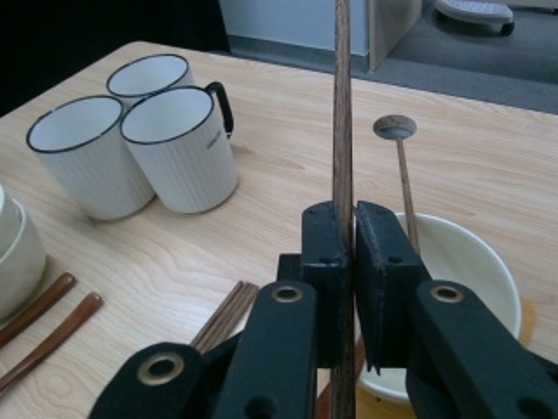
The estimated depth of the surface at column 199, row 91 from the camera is 36.7 cm.
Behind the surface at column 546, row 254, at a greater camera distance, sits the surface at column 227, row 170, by 9.0 cm.
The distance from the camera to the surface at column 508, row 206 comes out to 32.4 cm.
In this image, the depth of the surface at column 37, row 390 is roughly 29.7 cm.
